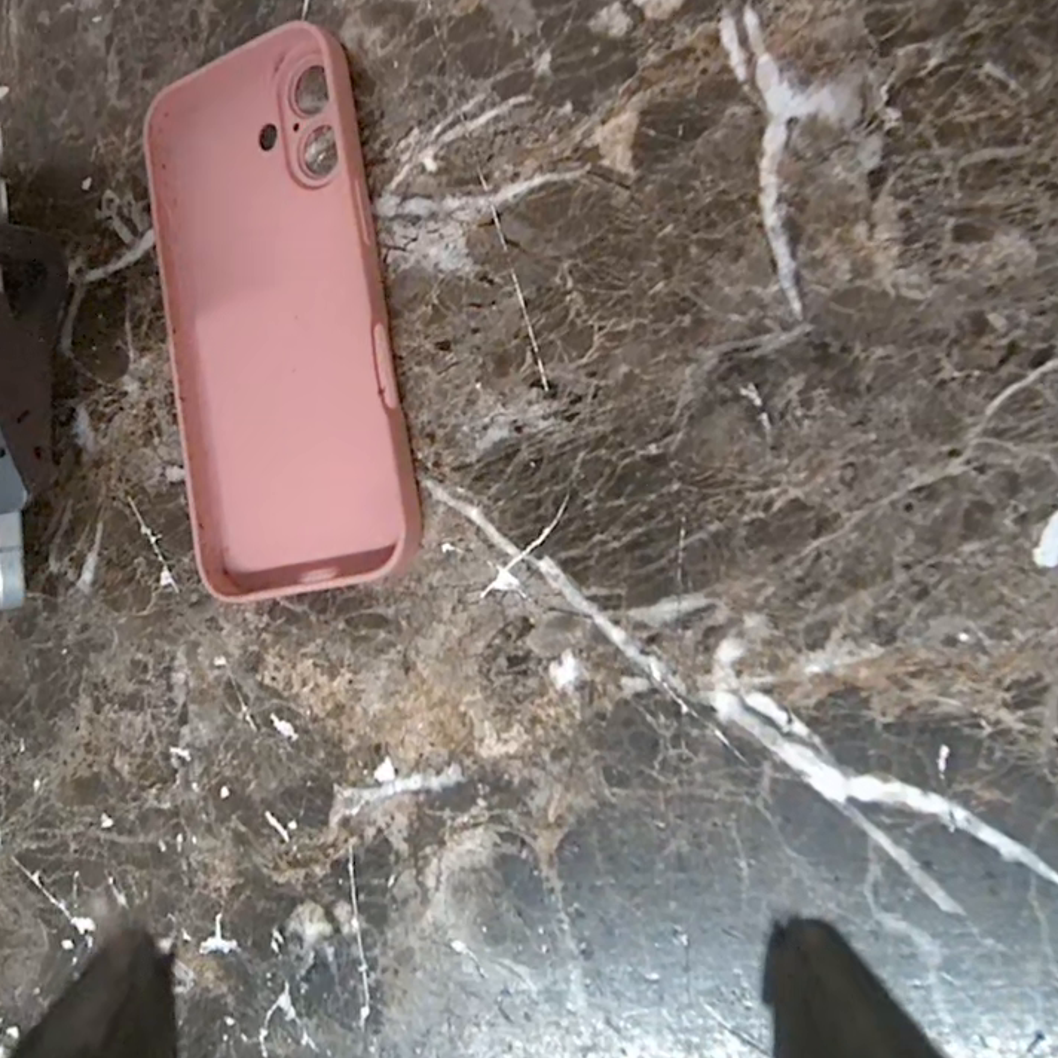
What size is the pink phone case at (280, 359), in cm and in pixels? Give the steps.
Real size: about 15.2 cm
Edges: (230, 52), (317, 587)
Size in the image = sqrt((317 - 230)^2 + (587 - 52)^2) = 542 px
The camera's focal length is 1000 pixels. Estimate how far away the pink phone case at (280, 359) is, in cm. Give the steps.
Distance from the camera = focal length * real size / size in the image = 1000 * 15.2 / 542 = 28.0 cm
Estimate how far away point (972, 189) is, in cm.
21.3
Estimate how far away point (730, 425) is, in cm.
23.5
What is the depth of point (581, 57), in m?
0.256
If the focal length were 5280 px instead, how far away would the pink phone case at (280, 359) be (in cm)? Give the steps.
Distance from the camera = focal length * real size / size in the image = 5280 * 15.2 / 542 = 148.1 cm
